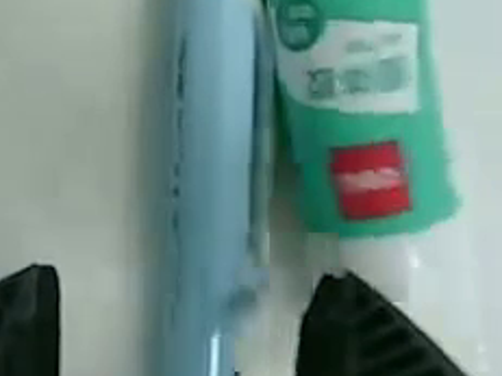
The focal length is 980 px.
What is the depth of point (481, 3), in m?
0.145
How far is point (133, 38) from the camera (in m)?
0.139
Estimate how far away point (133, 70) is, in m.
0.140
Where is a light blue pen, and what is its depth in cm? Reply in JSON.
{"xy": [222, 66], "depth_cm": 13.2}
